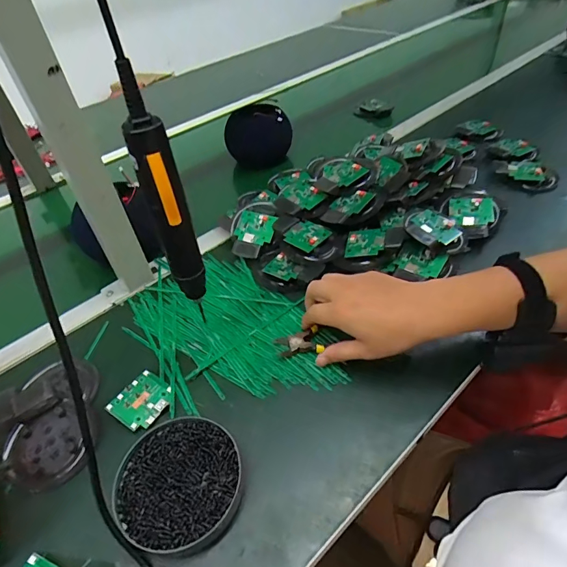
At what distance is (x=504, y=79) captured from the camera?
108.5 cm

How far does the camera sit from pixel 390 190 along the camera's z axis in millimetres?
616

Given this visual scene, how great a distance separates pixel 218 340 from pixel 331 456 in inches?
7.49

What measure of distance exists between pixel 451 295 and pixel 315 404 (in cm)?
17.8

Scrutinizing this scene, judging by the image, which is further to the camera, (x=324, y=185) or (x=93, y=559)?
(x=324, y=185)

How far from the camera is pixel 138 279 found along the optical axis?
562mm

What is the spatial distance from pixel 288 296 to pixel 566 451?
0.38 m

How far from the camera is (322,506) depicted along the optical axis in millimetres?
348

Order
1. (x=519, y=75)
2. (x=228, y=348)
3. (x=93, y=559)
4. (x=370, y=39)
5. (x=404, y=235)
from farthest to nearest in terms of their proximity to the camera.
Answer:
1. (x=370, y=39)
2. (x=519, y=75)
3. (x=404, y=235)
4. (x=228, y=348)
5. (x=93, y=559)

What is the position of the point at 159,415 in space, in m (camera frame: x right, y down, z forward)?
(-0.131, 0.139, 0.418)

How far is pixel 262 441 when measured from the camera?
0.40m

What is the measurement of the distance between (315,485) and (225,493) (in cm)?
8.1

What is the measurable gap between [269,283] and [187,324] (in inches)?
4.84

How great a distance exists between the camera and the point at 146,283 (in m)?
0.56

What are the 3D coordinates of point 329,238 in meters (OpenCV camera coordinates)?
(0.066, -0.065, 0.568)

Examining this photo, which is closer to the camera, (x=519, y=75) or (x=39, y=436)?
(x=39, y=436)

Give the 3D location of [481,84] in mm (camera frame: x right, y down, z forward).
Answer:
(512, -515, 1020)

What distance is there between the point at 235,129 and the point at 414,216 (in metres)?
0.41

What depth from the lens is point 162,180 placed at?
310 mm

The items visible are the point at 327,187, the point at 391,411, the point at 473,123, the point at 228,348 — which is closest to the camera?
the point at 391,411

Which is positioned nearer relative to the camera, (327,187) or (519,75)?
(327,187)

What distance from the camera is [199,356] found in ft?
1.55

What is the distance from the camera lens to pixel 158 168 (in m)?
0.30
